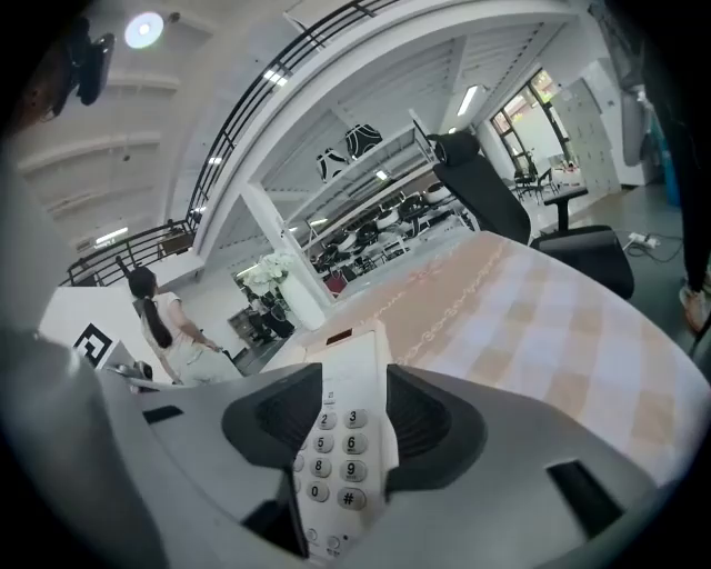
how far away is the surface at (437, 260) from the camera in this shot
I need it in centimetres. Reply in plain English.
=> The surface at (437, 260) sits 40.7 centimetres from the camera.
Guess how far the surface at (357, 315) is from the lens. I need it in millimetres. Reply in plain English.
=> Relative to the camera, the surface at (357, 315) sits at a depth of 412 millimetres.
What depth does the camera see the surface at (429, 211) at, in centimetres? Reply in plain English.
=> The camera sees the surface at (429, 211) at a depth of 143.8 centimetres.
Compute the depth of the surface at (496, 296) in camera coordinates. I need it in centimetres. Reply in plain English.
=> In this image, the depth of the surface at (496, 296) is roughly 18.2 centimetres.
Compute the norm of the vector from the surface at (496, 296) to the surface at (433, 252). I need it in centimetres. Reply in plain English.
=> Between the surface at (496, 296) and the surface at (433, 252), the distance is 167.3 centimetres.
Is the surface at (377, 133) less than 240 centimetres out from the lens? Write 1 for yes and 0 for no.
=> 1
